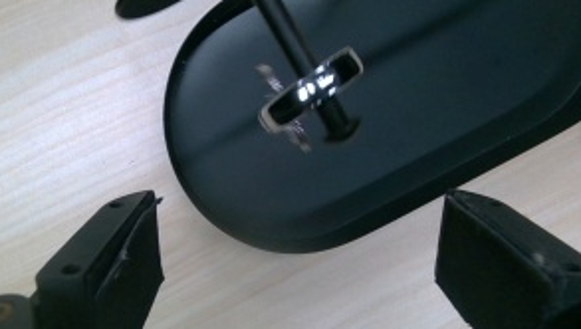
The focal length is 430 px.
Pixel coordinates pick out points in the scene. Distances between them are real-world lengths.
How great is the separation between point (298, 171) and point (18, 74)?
0.566ft

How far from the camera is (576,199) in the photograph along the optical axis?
30.7 cm

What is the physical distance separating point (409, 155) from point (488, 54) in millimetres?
81

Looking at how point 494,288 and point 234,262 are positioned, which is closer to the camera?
point 494,288

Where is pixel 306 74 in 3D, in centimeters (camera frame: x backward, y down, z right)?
(-8.6, -1.8, 0.3)

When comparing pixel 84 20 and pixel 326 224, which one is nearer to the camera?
pixel 84 20

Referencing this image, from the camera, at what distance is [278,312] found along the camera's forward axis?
275 millimetres

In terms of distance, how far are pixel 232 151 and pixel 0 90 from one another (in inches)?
5.40

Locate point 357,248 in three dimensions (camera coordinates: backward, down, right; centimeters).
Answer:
(-28.2, 5.5, 4.3)

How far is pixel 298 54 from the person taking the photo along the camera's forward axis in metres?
0.086

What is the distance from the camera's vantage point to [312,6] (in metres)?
0.263

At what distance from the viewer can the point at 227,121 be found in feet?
0.851

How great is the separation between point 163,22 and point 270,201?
0.404ft

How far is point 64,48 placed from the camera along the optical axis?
0.240 m

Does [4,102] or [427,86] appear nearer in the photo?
[4,102]

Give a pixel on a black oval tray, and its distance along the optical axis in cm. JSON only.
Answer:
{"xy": [472, 82], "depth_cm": 28.5}

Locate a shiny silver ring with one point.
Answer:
(312, 86)

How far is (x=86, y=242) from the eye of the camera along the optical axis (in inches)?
2.87

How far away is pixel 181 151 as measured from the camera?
0.841 ft
